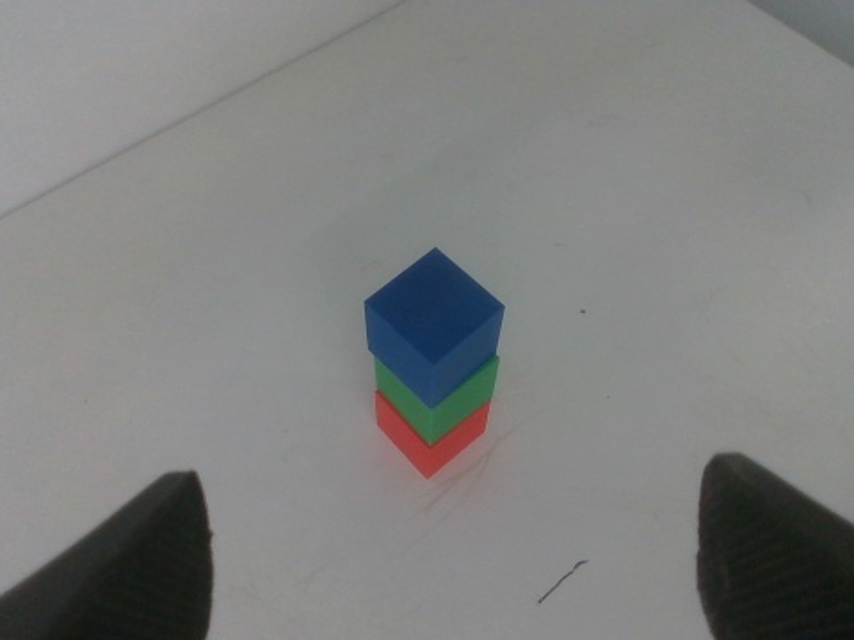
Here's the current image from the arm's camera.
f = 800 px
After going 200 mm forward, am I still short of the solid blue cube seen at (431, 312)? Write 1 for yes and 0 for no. 1
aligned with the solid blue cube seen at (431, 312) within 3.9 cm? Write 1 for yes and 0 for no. 0
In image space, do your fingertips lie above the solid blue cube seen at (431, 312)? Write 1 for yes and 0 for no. 0
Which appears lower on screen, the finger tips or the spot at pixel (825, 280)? the finger tips
